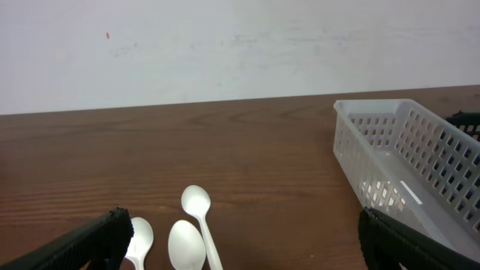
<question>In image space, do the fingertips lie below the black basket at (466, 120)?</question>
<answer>Yes.</answer>
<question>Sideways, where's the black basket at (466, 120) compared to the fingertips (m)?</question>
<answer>My estimate is 0.322 metres to the right.</answer>
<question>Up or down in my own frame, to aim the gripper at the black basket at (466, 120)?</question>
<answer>For pointing at the black basket at (466, 120), the required vertical shift in the gripper's frame is down.</answer>
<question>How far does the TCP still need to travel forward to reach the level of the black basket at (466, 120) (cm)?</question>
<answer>About 25.0 centimetres.</answer>
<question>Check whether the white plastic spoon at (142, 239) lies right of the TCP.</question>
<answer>No.</answer>
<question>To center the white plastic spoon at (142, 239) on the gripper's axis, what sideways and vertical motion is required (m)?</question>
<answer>It's 0.112 metres to the left and 0.155 metres down.</answer>
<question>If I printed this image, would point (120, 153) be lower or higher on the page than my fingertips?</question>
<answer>In the image, point (120, 153) appears higher than the fingertips.</answer>
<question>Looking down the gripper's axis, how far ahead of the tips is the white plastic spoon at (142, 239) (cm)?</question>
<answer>Approximately 12.4 centimetres.</answer>
